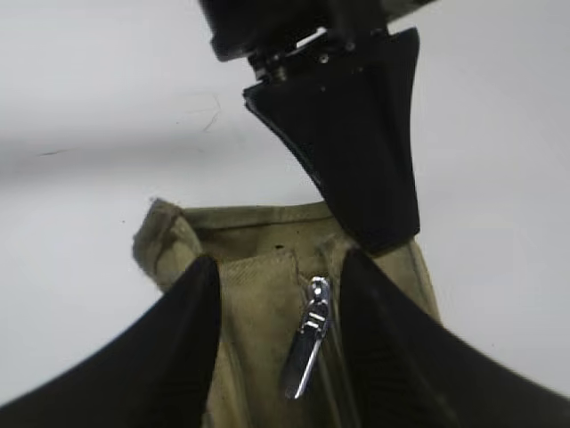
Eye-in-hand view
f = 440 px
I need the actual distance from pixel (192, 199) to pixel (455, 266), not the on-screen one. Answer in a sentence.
I'd say 21.8 centimetres.
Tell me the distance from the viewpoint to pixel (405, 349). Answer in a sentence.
The camera is 7.4 centimetres from pixel (405, 349).
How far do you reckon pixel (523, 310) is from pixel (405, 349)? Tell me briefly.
About 33.3 centimetres, straight-line.
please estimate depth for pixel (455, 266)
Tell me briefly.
35.7 centimetres.
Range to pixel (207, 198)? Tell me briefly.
33.9 centimetres.
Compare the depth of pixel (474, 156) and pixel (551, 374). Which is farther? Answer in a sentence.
I'd go with pixel (474, 156).
